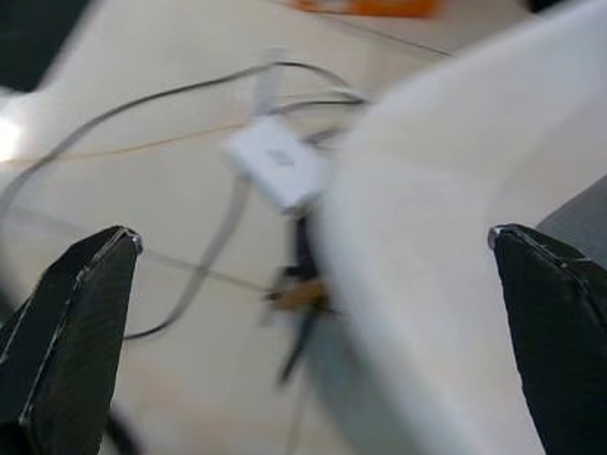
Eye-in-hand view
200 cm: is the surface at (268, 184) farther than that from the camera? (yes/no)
No.
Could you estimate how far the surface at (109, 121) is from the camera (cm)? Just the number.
97.1
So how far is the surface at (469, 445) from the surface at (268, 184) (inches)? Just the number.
23.1
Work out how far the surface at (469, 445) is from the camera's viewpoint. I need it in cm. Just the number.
44.0
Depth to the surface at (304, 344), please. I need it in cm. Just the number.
88.0
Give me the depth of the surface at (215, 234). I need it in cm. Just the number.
92.2
